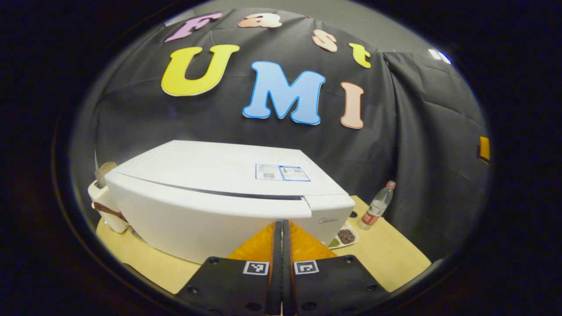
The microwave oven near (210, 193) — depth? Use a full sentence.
The distance between the lens and the microwave oven near (210, 193) is 157mm.
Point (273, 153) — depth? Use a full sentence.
The distance between the lens and point (273, 153) is 361mm.
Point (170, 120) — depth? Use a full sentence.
The distance between the lens and point (170, 120) is 423mm.
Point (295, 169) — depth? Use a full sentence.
The distance between the lens and point (295, 169) is 275mm.
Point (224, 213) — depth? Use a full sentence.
The distance between the lens and point (224, 213) is 136mm.
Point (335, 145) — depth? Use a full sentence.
The distance between the lens and point (335, 145) is 701mm.
